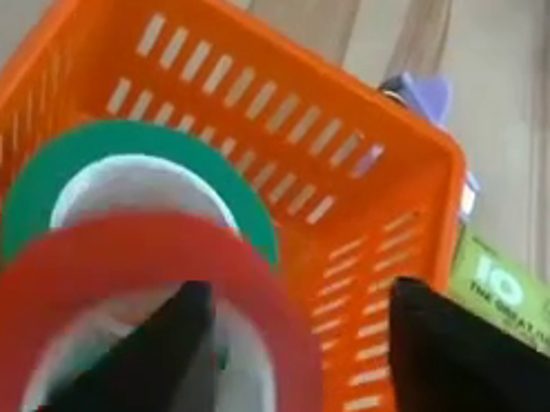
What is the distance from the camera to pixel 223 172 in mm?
168

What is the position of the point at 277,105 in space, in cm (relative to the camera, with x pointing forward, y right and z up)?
(20.2, 0.0, 2.8)

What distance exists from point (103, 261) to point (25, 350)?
0.056 ft

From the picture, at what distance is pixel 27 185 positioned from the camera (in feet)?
0.485

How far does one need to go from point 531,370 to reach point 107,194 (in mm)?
104

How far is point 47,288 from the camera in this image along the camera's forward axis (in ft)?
0.355

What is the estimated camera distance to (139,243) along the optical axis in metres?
0.111

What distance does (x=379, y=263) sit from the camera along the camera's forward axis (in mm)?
202

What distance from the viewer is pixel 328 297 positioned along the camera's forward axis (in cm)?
21.6

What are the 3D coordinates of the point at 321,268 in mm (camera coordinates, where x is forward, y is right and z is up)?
(228, 14, -19)

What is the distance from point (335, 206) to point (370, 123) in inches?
1.34

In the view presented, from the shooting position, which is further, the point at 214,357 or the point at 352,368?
the point at 352,368

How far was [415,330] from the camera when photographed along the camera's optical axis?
9.4cm

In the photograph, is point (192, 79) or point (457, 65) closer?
point (192, 79)

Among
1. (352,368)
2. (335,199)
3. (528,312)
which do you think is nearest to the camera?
(352,368)

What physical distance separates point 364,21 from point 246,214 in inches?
6.37

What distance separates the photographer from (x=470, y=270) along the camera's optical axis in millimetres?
243

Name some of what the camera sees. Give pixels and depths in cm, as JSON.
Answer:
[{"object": "red tape roll", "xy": [56, 261], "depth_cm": 11.0}]
